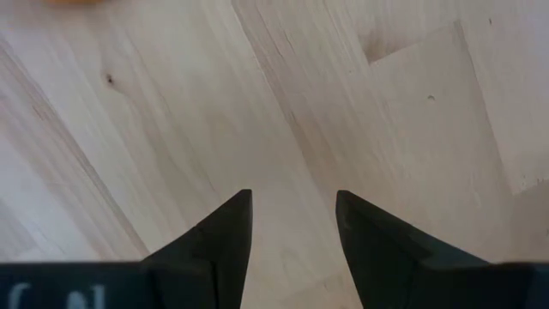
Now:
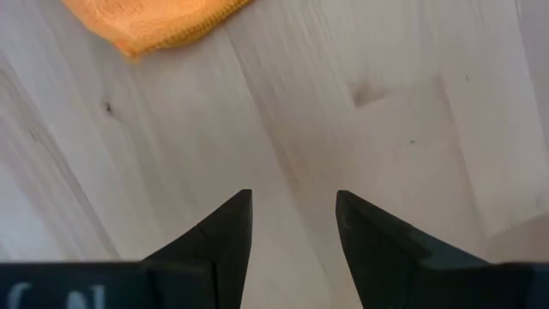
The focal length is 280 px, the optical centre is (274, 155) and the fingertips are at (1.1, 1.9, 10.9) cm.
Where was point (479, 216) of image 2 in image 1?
[504, 175]
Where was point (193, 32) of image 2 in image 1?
out of view
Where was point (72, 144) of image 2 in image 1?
[78, 121]
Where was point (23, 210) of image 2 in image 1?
[40, 192]
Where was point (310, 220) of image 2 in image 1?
[327, 192]
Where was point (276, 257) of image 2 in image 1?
[293, 230]
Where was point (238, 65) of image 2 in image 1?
[239, 25]
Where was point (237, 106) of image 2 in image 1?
[242, 73]
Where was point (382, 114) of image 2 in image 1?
[397, 70]
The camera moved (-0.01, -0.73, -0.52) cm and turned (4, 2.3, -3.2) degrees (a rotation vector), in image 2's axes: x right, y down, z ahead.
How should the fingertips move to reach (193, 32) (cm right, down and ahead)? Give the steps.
Same point in image 1: out of view, so can't triangulate
Estimated depth: about 12.2 cm
Right of the camera = (x - centre x) * depth / focal length = (193 - 274) * 12.2 / 280 = -3.5 cm
Down from the camera = (y - centre y) * depth / focal length = (32 - 155) * 12.2 / 280 = -5.4 cm
Offset = (right, down, depth) - fingertips = (-3.5, -5.4, 12.2) - (1.1, 1.9, 10.9) = (-4.6, -7.3, 1.3) cm
Between the fingers? no
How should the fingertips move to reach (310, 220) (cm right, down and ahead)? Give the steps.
Same point in image 1: (327, 192)
Lens distortion: small
Without the rotation = (327, 192) rotated by (-4, -2.3, 3.2) degrees = (313, 214)
Disparity in y = 214 - 220 = -6 px, too small to triangulate
Estimated depth: about 14.7 cm
Right of the camera = (x - centre x) * depth / focal length = (310 - 274) * 14.7 / 280 = 1.9 cm
Down from the camera = (y - centre y) * depth / focal length = (220 - 155) * 14.7 / 280 = 3.4 cm
Offset = (right, down, depth) - fingertips = (1.9, 3.4, 14.7) - (1.1, 1.9, 10.9) = (0.8, 1.5, 3.8) cm
Between the fingers? no
